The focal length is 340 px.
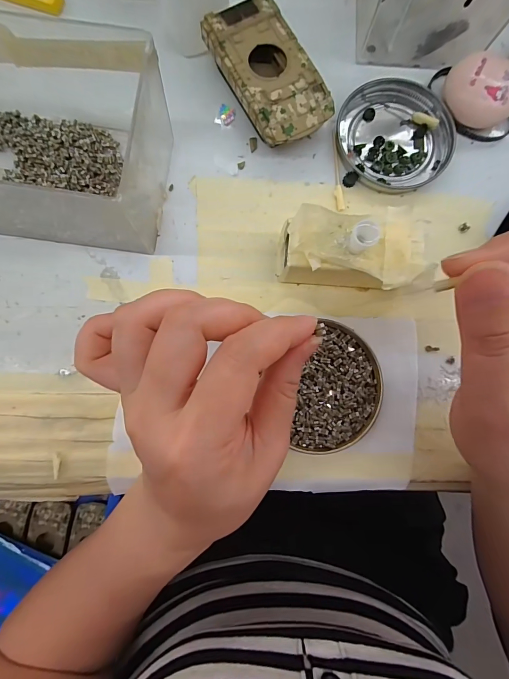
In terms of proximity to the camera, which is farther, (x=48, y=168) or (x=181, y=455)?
(x=48, y=168)

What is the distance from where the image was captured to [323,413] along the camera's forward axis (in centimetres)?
21.0

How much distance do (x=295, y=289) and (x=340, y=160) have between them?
0.097 m

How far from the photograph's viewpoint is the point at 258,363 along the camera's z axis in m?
0.126

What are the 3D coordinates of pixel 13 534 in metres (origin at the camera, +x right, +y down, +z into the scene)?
(-0.315, 0.254, 0.443)

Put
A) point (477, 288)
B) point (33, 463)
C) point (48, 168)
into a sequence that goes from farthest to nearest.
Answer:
1. point (48, 168)
2. point (33, 463)
3. point (477, 288)

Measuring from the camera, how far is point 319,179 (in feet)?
0.779

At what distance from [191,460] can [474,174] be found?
0.269m

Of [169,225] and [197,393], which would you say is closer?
[197,393]

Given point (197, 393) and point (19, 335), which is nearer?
point (197, 393)

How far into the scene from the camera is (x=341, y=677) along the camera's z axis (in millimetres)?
178

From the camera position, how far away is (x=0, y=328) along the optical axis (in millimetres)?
214

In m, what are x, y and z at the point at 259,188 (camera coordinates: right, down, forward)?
(0.003, -0.102, 0.234)

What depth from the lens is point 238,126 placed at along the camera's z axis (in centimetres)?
24.1

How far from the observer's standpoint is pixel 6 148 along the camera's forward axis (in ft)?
0.737

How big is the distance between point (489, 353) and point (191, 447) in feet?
0.354

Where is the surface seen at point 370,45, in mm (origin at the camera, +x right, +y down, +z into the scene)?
(84, -212, 252)

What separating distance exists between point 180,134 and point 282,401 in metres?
0.202

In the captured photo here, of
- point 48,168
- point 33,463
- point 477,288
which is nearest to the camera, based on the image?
point 477,288

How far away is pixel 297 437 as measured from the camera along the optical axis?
0.683ft

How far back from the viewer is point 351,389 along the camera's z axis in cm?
21.4

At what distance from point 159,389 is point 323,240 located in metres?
0.127

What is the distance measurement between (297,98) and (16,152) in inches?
7.29
